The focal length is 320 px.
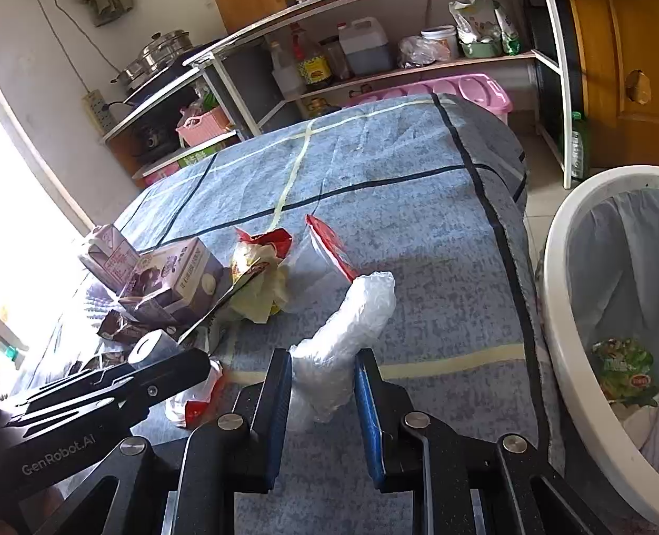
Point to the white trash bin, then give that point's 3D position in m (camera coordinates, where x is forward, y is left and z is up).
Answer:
(580, 347), at (0.102, -0.105, -0.032)

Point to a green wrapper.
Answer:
(622,368)

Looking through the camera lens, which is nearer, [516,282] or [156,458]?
[156,458]

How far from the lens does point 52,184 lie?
98.2cm

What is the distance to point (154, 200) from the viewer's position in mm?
469

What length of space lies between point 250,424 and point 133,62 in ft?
5.45

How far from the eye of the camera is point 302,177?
30.4cm

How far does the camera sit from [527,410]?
0.322 ft

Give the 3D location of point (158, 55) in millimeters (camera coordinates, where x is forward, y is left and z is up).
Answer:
(935, 658, 841)

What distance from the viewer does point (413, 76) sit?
3.277 ft

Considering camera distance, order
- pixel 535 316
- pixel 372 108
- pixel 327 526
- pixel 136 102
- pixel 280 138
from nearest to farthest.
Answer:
1. pixel 327 526
2. pixel 535 316
3. pixel 372 108
4. pixel 280 138
5. pixel 136 102

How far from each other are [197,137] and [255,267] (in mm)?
1091

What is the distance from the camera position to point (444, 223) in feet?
0.61

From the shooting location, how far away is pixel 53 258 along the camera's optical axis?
1.17 meters

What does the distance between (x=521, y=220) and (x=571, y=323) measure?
9.5cm

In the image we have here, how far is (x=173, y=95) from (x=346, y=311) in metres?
1.36

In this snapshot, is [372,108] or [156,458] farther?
[372,108]

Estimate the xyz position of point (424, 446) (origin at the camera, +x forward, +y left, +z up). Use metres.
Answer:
(0.067, -0.023, -0.043)

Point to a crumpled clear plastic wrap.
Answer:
(348,326)

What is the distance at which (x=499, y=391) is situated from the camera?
10.8 centimetres
